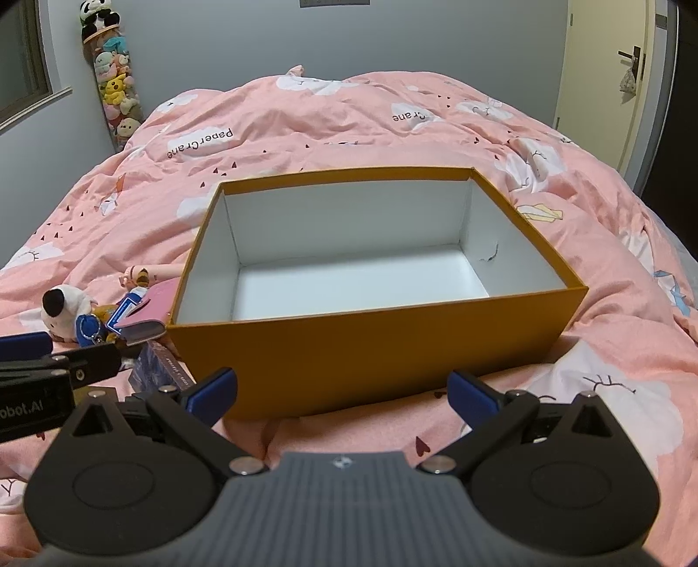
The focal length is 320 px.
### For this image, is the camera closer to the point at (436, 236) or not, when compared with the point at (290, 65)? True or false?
True.

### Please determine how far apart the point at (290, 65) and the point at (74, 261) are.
186.6 centimeters or so.

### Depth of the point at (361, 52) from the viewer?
The point at (361, 52) sits about 165.7 centimeters away.

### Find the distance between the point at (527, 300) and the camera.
The depth is 20.3 centimeters.

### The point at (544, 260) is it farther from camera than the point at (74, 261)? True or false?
False.

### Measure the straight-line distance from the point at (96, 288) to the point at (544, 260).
I get 58.5 centimeters.

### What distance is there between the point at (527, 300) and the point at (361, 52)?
Looks like 209.2 centimeters.

